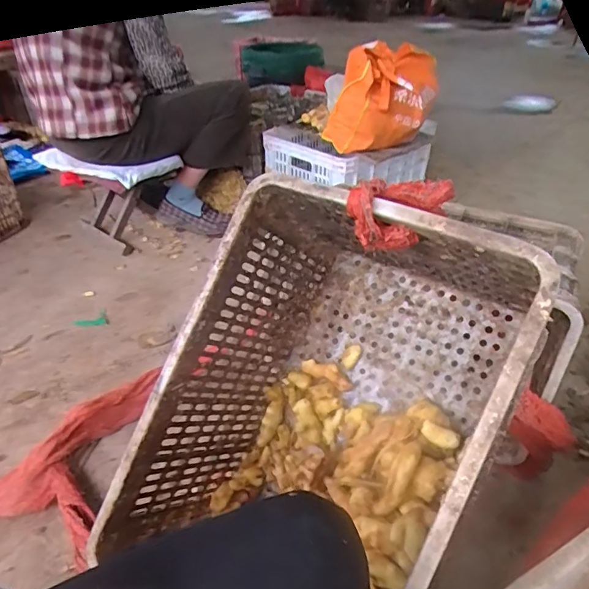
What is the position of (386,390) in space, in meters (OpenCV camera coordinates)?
(0.135, 0.142, 0.710)

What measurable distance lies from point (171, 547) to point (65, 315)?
1028 mm

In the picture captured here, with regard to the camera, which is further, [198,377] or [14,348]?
[14,348]

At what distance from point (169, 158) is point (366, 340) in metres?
0.84

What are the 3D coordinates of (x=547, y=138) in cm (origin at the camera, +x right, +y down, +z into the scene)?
(96.5, -59.8, 184.7)

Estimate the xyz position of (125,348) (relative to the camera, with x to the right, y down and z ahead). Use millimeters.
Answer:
(-395, 125, 1128)

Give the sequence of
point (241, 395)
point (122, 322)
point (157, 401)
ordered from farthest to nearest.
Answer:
point (122, 322) > point (241, 395) > point (157, 401)

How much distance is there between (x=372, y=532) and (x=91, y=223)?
131.6 centimetres

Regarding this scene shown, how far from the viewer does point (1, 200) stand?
1443 mm

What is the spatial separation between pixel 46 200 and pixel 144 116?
2.554 ft

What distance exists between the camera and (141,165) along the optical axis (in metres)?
1.26

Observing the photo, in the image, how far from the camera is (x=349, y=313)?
761 mm

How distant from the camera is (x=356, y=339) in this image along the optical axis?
74.2 centimetres

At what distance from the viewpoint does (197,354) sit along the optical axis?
1.932 feet

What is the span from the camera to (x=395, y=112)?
3.920 ft

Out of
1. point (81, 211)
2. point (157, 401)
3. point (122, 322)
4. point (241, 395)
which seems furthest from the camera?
point (81, 211)

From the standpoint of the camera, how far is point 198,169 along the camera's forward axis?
1380 millimetres

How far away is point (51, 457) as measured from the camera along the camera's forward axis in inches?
32.81

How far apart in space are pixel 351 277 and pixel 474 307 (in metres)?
0.19

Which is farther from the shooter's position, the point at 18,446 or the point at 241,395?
the point at 18,446

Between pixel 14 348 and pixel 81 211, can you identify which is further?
pixel 81 211

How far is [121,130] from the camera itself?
3.794 feet

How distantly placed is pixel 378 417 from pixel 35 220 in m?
1.35
